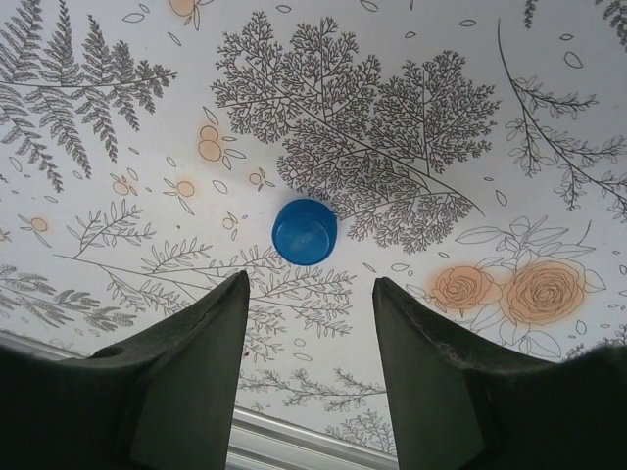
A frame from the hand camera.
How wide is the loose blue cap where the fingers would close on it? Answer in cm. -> Around 3.1 centimeters, I'd say.
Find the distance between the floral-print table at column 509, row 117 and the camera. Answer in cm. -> Close to 15.9 centimeters.
